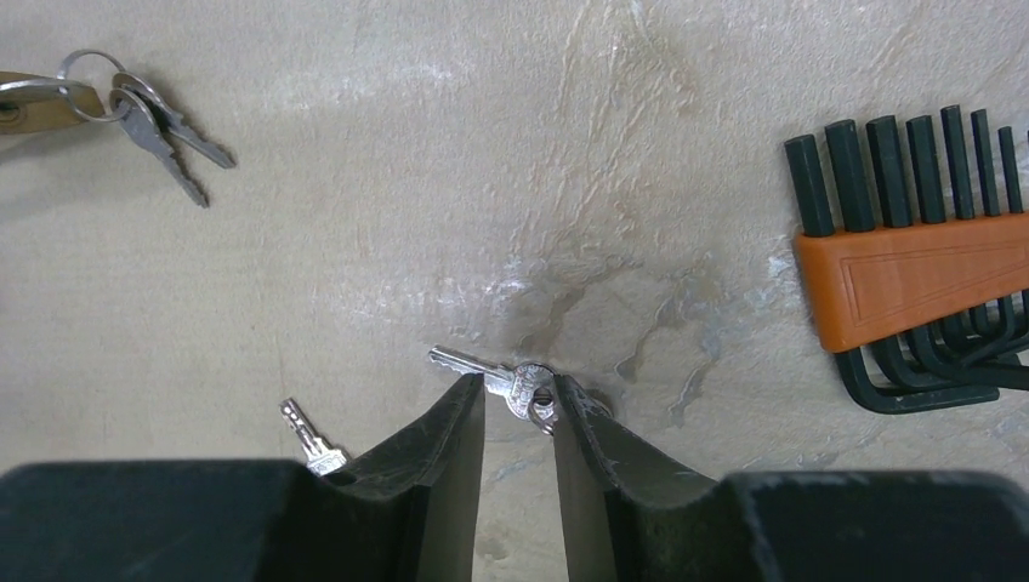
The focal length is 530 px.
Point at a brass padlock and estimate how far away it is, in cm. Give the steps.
Position in the image: (33, 103)
Endpoints: (52, 79), (52, 129)
Apparent size = 129 - 79 = 50 px
Real size ≈ 1.4 cm
Depth = focal length * real size / apparent size = 530 * 1.4 / 50 = 14.8 cm
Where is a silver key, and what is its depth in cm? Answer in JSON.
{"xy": [126, 81], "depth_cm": 15.6}
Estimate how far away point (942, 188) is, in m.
0.118
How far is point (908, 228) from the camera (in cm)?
11.8
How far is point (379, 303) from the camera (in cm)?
17.1
